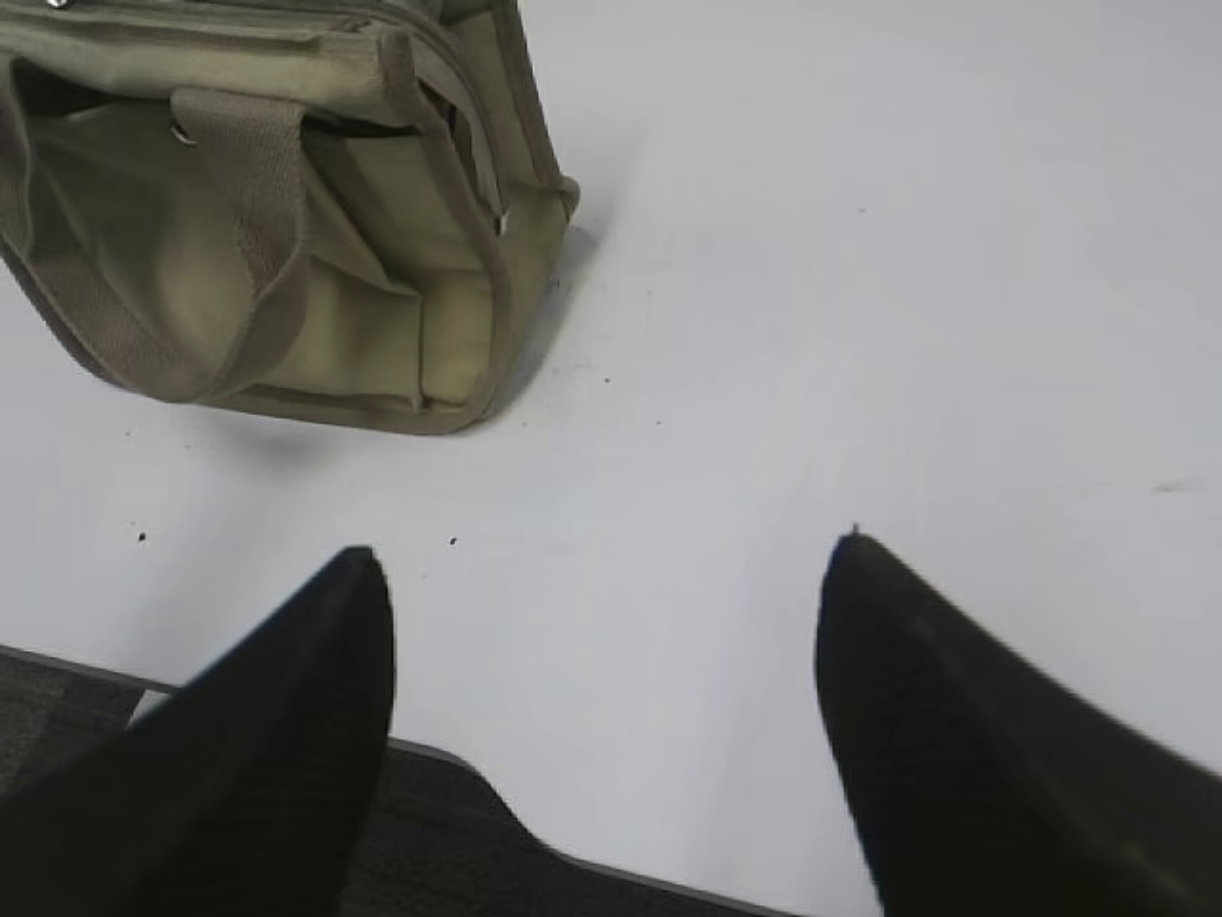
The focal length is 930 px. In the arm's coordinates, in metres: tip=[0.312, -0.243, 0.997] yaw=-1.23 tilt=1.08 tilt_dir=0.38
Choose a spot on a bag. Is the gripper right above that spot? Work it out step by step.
Bag: pixel (289, 209)
Spot straight below the gripper: below the picture
Gap right in the picture ≈ -0.113 m
Gap up in the picture ≈ 0.206 m
Picture right, in the arm's axes = (cos(yaw), sin(yaw)) = (cos(-1.23), sin(-1.23)) = (0.334, -0.942)
Picture up, in the arm's axes = (-sin(yaw), cos(yaw)) = (0.942, 0.334)
Move = gap right × picture right + gap up × picture up = -0.113 × (0.334, -0.942) + 0.206 × (0.942, 0.334) = (0.156, 0.175) m
Goal = tip + move = (0.312, -0.243) + (0.156, 0.175) = (0.468, -0.068) m
Distance to move = √(0.156² + 0.175²) = 0.234 m
Lined up (within 0.02 m)? 0.234 ≥ 0.02, so no
